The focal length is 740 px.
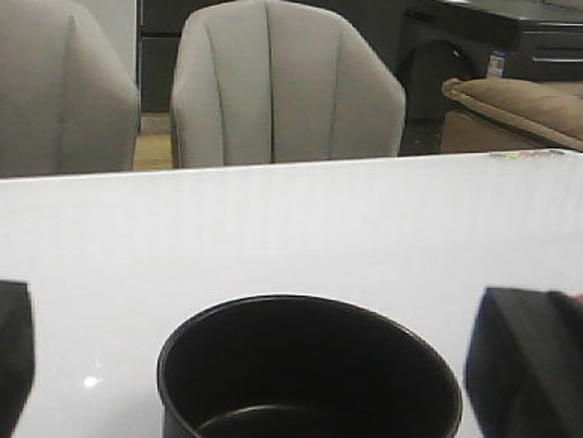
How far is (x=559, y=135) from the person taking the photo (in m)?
1.779

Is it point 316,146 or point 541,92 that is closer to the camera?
point 316,146

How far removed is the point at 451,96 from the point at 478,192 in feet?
3.625

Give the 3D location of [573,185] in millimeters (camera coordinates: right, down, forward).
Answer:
(404, -50, 1095)

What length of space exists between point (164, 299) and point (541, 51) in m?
1.831

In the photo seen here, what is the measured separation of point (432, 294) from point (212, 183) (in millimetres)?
341

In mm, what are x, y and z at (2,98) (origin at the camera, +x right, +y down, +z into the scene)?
(-506, -210, 1259)

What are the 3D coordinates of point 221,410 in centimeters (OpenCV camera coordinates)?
(-4.9, 13.2, 52.3)

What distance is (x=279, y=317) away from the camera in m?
0.520

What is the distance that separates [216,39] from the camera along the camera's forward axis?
138.0 centimetres

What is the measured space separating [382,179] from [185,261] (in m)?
0.392

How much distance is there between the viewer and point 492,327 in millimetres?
108

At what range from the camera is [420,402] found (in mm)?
469

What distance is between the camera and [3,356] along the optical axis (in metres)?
0.102

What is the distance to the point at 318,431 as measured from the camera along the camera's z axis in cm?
52.8

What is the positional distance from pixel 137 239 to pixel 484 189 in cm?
50.6

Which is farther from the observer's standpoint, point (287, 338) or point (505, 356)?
point (287, 338)

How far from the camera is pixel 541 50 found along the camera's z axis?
2187mm

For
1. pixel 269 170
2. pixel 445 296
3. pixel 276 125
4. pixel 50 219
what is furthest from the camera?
pixel 276 125

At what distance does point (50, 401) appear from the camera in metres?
0.520

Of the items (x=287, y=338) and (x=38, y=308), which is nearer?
(x=287, y=338)

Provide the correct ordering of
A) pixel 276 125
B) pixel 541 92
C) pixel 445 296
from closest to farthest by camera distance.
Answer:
1. pixel 445 296
2. pixel 276 125
3. pixel 541 92

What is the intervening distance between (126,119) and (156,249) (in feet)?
1.840
